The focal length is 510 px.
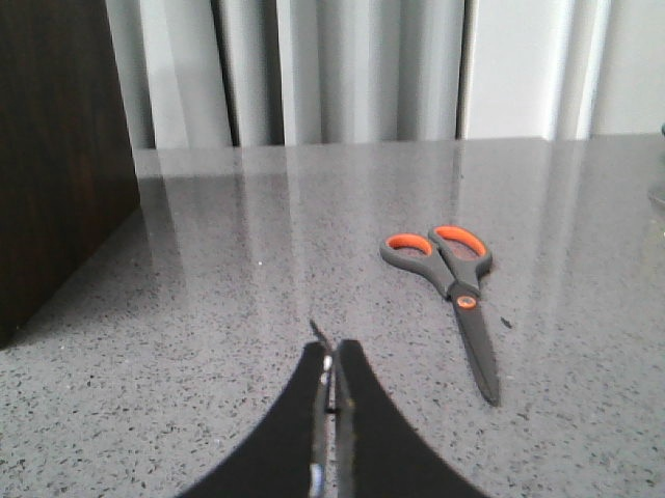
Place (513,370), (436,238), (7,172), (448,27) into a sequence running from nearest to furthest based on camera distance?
1. (513,370)
2. (7,172)
3. (436,238)
4. (448,27)

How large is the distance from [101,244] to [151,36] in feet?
1.23

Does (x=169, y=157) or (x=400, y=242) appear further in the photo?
(x=169, y=157)

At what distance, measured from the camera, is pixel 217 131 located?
0.74m

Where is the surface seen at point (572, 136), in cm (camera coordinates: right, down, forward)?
(33.7, -14.5, 73.3)

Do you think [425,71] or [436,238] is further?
[425,71]

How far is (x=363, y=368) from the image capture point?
99 millimetres

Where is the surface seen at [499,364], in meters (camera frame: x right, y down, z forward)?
(0.084, 0.066, 0.265)

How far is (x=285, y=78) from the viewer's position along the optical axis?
2.295 feet

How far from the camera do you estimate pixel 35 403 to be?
0.813ft

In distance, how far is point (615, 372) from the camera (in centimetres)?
25.6

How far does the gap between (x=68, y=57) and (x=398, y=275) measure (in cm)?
28.6

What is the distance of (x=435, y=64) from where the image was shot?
704 mm

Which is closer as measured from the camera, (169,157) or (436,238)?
(436,238)

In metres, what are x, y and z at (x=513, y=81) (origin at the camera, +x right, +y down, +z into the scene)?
(0.246, -0.217, 0.710)

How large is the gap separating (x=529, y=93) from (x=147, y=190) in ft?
1.72

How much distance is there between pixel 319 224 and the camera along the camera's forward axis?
1.486 feet

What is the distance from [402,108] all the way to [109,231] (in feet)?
1.53

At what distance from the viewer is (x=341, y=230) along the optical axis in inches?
17.27

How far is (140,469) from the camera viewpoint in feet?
0.69

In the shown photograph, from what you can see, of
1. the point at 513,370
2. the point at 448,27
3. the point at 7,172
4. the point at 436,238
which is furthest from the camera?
the point at 448,27

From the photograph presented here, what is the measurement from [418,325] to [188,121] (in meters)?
0.54

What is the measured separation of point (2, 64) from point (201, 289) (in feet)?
0.58
